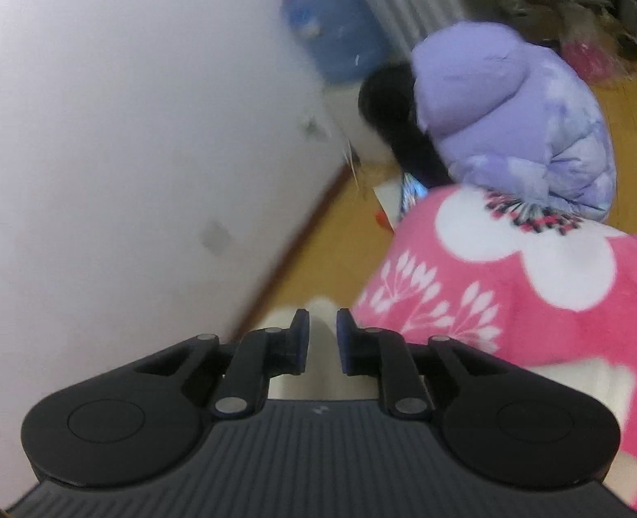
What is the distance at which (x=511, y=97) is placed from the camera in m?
0.36

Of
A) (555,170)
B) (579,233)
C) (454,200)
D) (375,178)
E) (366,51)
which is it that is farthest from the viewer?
(375,178)

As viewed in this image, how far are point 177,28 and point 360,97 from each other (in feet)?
1.82

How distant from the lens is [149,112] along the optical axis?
64.5 cm

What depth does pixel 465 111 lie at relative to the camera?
1.293 ft

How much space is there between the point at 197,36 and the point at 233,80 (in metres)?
0.18

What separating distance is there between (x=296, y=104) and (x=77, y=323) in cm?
96.7

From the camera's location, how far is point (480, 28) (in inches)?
13.61

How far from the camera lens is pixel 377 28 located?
2.579 ft

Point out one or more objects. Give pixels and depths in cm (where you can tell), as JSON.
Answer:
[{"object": "cream strip", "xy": [322, 353]}, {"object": "lilac puffer jacket", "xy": [516, 115], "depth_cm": 36.2}, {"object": "wood floor", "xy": [316, 259], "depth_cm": 110.3}]

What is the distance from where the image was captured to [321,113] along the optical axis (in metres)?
1.04

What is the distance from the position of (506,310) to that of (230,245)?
0.85 metres

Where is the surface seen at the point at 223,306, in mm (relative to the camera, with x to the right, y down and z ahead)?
(-316, 160, 981)

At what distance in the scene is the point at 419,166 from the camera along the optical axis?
23.70 inches

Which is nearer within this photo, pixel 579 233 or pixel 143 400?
pixel 143 400

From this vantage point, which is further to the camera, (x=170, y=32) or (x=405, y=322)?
(x=170, y=32)

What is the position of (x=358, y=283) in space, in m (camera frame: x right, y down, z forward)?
(0.127, 0.078, 0.959)

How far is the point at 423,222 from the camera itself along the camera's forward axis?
29.1cm
